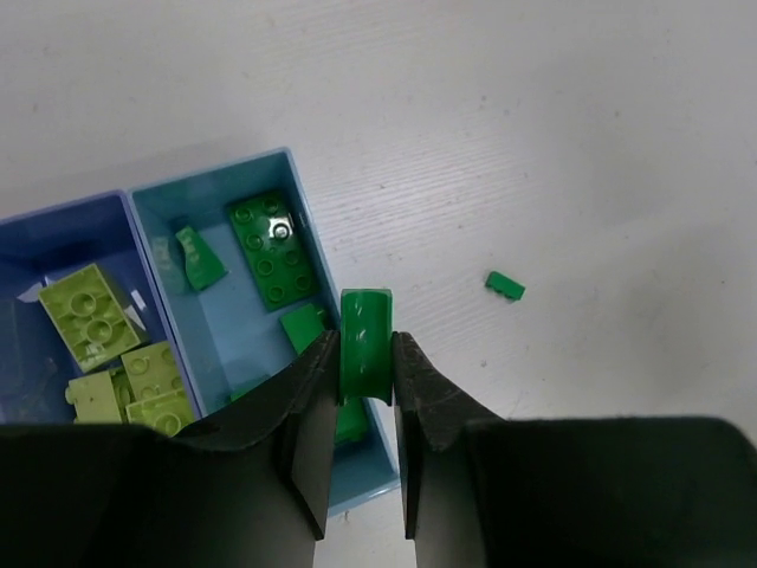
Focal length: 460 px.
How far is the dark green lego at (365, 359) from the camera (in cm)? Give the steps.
True size ≈ 3.2 cm
Opposite edges: (365, 397), (367, 289)
Size in pixels = √((367 − 365)² + (397 − 289)²) = 108 px
Depth = focal length × true size / size in pixels = 460 × 3.2 / 108 = 13.6 cm
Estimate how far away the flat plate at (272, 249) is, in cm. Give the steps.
True size ≈ 3.1 cm
Opposite edges: (248, 260), (298, 239)
Size in pixels = √((298 − 248)² + (260 − 239)²) = 54 px
Depth = focal length × true size / size in pixels = 460 × 3.1 / 54 = 26.4 cm
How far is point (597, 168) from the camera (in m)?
0.323
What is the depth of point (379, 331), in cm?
13.9
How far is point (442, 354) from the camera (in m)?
0.295
